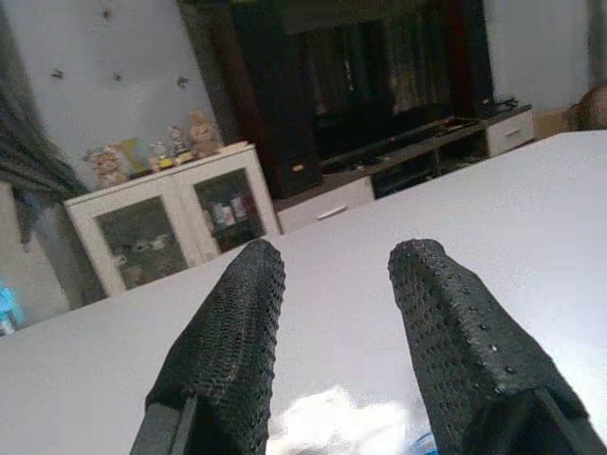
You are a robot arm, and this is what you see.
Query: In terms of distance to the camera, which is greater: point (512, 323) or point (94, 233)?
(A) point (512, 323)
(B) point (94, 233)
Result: (B)
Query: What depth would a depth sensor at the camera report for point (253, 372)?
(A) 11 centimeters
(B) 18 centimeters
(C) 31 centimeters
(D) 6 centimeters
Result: (D)
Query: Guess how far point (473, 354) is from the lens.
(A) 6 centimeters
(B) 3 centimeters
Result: (A)
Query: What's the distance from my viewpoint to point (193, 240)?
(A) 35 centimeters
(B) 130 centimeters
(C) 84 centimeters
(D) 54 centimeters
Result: (B)
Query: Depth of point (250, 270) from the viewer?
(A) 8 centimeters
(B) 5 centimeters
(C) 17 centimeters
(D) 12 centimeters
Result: (A)
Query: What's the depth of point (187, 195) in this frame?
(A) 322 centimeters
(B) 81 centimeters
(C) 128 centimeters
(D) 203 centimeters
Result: (C)
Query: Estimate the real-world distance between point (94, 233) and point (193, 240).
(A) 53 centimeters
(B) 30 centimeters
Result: (B)
